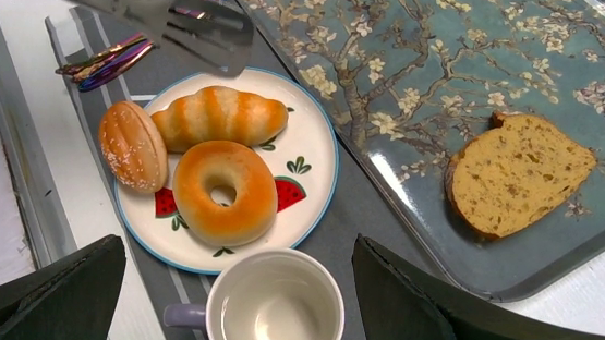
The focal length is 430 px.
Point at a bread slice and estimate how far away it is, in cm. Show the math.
Pixel: (521, 168)
Opposite edges: (477, 137), (552, 208)
Apparent span = sqrt((552 - 477)^2 + (208 - 137)^2) = 103 px
Real span: about 7.8 cm
Depth = focal length * real span / apparent span = 430 * 7.8 / 103 = 32.6 cm
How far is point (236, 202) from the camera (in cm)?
34.6
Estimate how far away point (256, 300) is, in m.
0.33
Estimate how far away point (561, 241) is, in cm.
33.9
